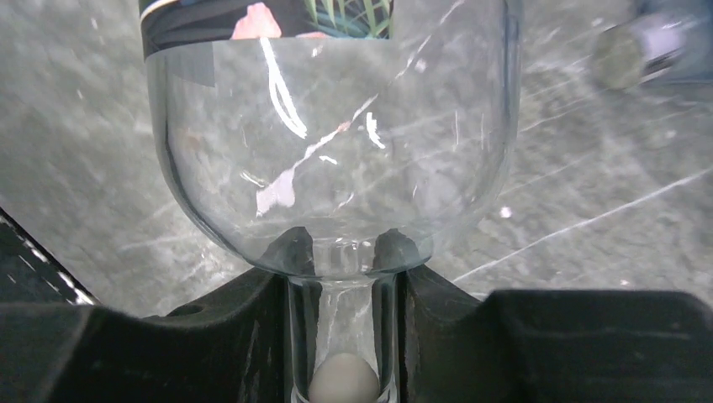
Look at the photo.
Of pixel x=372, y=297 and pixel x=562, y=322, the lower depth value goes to pixel x=562, y=322.
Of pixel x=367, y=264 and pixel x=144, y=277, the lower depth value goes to pixel x=367, y=264.
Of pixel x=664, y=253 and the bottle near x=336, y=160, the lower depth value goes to the bottle near x=336, y=160.
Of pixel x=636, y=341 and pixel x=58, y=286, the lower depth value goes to pixel x=636, y=341.
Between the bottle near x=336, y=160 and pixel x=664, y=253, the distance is 11 inches.
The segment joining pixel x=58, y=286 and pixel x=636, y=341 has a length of 11 inches.
